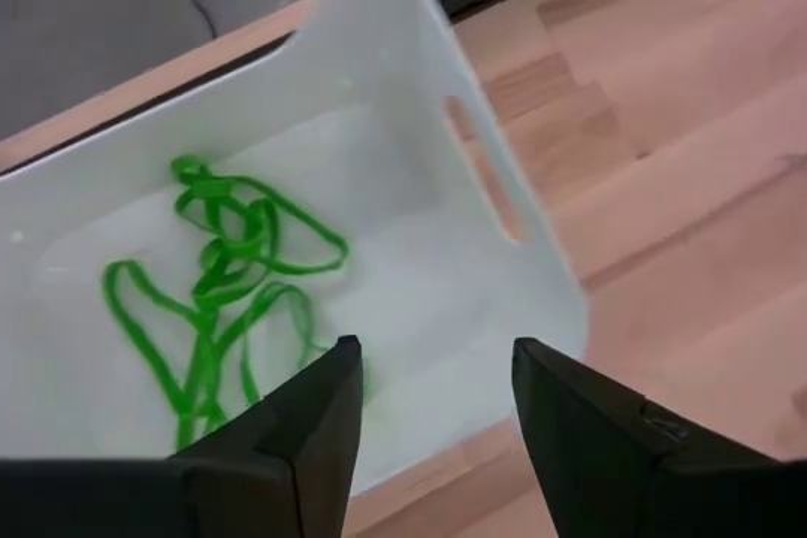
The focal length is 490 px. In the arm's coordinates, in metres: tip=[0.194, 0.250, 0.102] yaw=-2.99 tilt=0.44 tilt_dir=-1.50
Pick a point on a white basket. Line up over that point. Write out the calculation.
White basket: at (323, 120)
Where the gripper would land: (410, 339)
Offset right in the picture ≈ -0.040 m
Offset up in the picture ≈ 0.098 m
Picture right, in the arm's axes = (cos(yaw), sin(yaw)) = (cos(-2.99), sin(-2.99)) = (-0.989, -0.151)
Picture up, in the arm's axes = (-sin(yaw), cos(yaw)) = (0.151, -0.989)
Move = offset right · picture right + offset up · picture up = -0.040 · (-0.989, -0.151) + 0.098 · (0.151, -0.989) = (0.054, -0.091) m
New position = tip + move = (0.194, 0.250) + (0.054, -0.091) = (0.248, 0.159) m
Distance to move = √(0.054² + (-0.091)²) = 0.106 m
Already lined up (within 0.02 m)? 0.106 ≥ 0.02, so no
